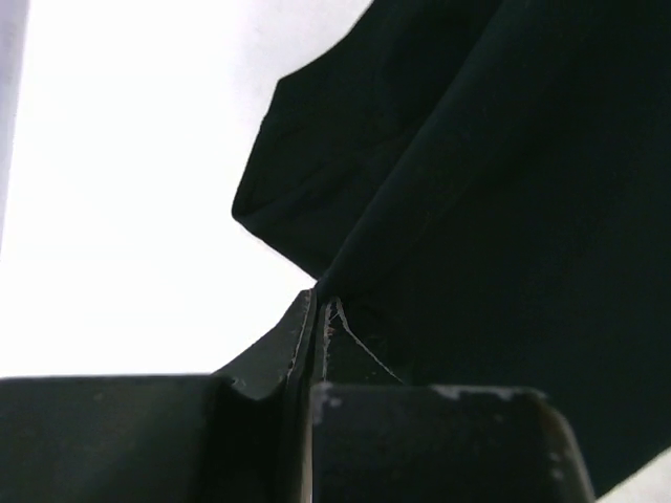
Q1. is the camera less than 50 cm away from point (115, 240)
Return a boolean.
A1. True

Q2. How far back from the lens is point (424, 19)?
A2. About 19.8 cm

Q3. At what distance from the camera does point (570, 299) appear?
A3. About 21.1 cm

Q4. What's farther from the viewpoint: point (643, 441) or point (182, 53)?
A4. Point (182, 53)

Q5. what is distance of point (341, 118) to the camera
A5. About 22.6 cm

